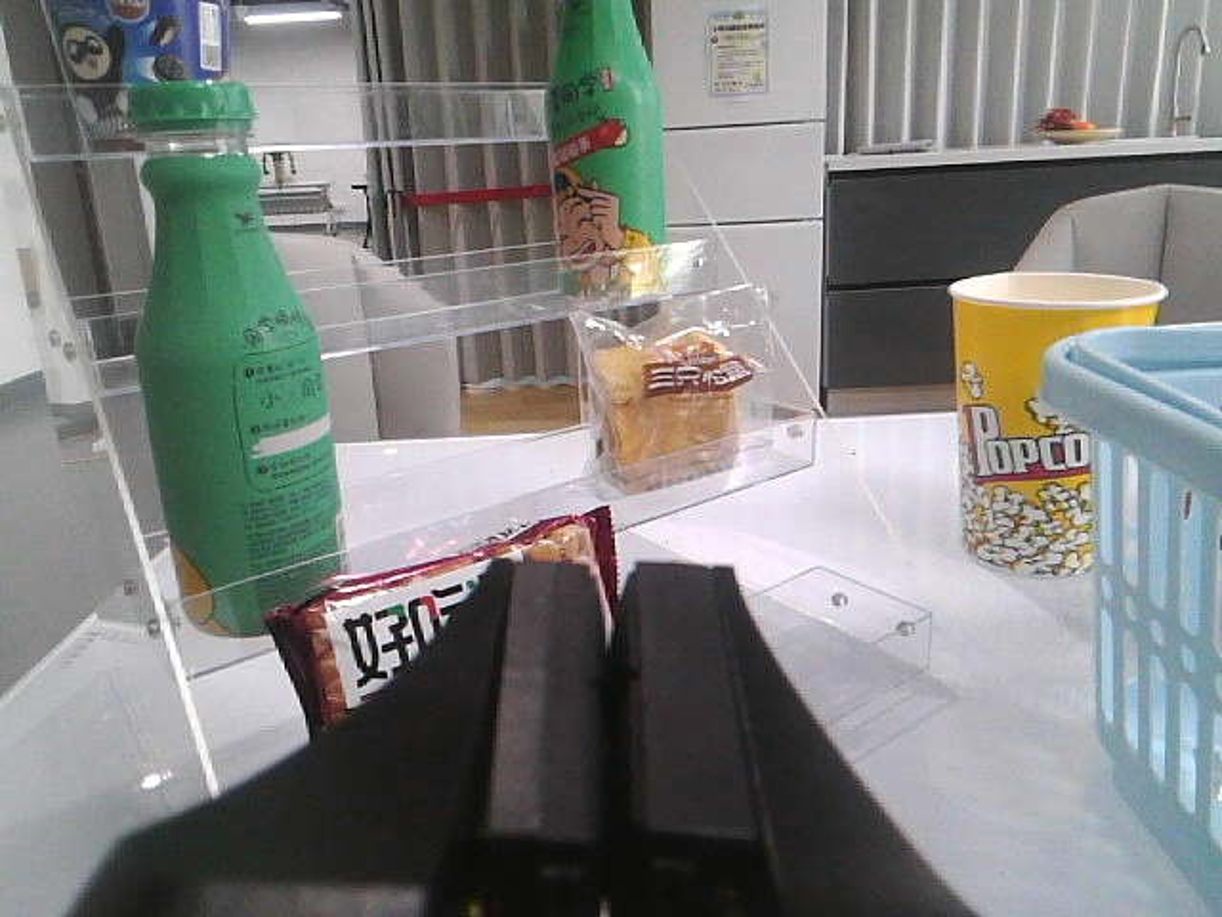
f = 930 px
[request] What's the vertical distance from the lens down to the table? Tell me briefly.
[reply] The camera is at 0.277 m.
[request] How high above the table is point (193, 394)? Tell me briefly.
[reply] It's 0.199 m up.
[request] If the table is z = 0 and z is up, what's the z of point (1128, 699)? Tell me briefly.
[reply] Its height is 0.049 m.
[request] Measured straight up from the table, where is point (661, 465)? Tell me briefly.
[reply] It's 0.118 m up.
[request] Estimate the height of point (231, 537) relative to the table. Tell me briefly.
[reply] It's 0.143 m up.
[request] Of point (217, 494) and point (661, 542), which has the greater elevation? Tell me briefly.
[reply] Point (217, 494) is higher.
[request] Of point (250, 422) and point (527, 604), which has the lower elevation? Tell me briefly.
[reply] Point (250, 422) is lower.
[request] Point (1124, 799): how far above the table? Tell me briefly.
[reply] Its height is 0.000 m.
